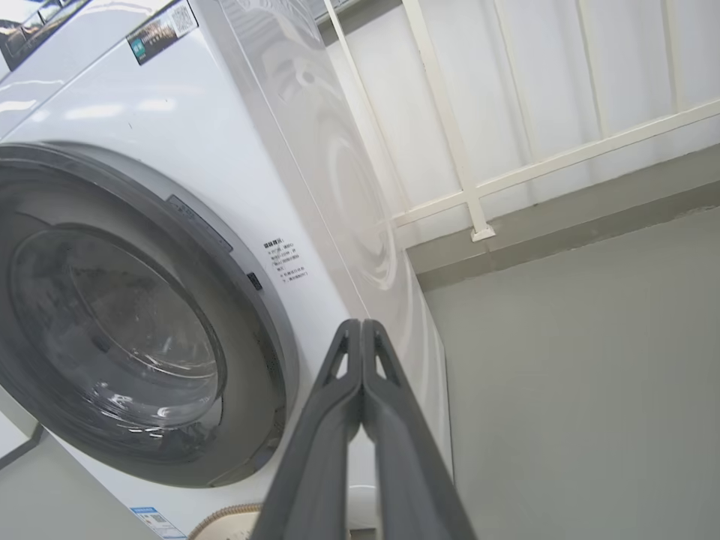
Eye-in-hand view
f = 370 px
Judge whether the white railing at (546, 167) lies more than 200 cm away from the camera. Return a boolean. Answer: False
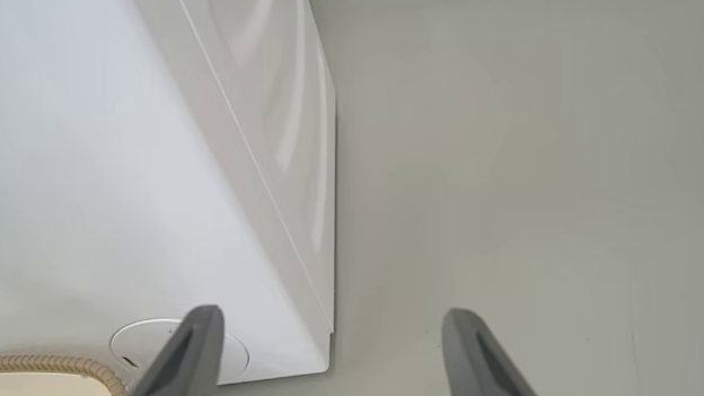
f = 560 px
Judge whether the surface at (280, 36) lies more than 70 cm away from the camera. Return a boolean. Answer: False
